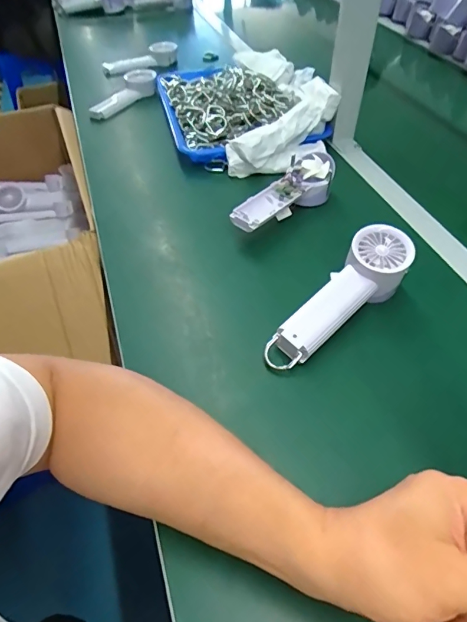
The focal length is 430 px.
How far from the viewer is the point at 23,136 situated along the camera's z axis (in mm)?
884

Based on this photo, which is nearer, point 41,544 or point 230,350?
point 230,350

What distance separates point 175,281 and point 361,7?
0.458 meters

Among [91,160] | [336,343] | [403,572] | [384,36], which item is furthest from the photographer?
[384,36]

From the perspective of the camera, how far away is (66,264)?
571mm

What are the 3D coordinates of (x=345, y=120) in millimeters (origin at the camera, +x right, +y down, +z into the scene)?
(180, -305, 687)

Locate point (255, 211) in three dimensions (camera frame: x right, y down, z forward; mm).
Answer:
(28, -128, 549)

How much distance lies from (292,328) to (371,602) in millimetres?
237

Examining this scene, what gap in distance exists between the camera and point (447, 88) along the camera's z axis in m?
1.018

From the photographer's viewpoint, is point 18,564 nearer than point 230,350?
No

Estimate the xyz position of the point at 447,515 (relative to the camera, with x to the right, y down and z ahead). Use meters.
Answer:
(0.115, 0.110, 0.231)

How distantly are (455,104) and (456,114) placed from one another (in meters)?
0.023

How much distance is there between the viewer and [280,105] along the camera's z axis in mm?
731

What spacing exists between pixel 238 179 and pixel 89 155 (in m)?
0.267

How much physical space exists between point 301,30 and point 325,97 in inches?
47.30

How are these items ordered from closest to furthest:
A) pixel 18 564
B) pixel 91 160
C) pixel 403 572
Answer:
pixel 403 572, pixel 91 160, pixel 18 564

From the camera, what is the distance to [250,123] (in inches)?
27.88

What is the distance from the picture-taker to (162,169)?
0.689 m

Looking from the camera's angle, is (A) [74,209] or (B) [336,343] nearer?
(B) [336,343]

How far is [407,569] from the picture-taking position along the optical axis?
0.222 m

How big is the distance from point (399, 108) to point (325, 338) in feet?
2.752

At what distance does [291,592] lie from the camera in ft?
0.962

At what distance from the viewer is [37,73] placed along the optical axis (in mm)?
2085
